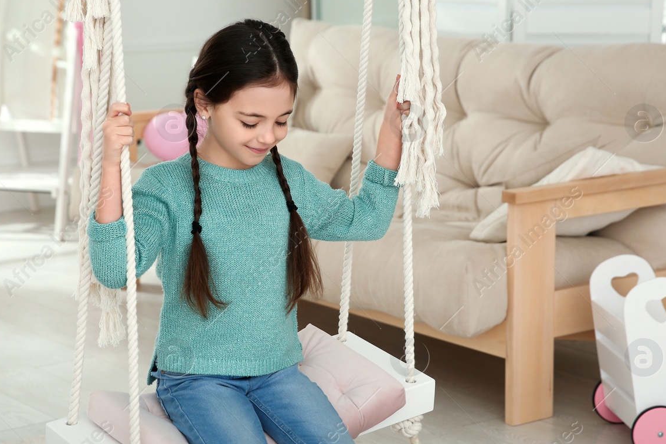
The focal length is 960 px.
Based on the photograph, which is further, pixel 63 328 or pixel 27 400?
pixel 63 328

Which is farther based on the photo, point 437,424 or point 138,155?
point 138,155

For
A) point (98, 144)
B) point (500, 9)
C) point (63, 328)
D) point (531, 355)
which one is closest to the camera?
point (98, 144)

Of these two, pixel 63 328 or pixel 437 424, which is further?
pixel 63 328

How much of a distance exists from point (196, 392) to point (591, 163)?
1412 millimetres

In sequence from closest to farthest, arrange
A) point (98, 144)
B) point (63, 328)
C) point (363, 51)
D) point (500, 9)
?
point (98, 144)
point (363, 51)
point (63, 328)
point (500, 9)

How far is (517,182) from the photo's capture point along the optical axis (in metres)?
2.61

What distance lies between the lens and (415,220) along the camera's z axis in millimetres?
2836

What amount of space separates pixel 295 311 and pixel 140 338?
5.22ft

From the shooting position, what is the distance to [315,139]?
3202 millimetres

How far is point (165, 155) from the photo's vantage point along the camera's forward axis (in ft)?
11.3

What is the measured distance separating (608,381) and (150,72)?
3.25 m

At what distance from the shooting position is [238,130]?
1.37 meters

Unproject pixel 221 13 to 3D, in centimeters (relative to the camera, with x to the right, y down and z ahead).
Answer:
(-59, -111, 511)

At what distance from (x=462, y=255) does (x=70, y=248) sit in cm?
228

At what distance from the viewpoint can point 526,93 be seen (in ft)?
9.43

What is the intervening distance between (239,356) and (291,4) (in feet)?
13.6

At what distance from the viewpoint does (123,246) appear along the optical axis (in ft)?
4.27

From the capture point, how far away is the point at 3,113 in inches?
173

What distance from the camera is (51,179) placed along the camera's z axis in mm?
4314

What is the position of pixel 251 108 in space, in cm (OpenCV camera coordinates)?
(-12, -16, 136)

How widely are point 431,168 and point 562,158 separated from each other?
1216mm

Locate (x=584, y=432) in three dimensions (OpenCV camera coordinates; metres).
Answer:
(0.60, 0.50, 2.29)
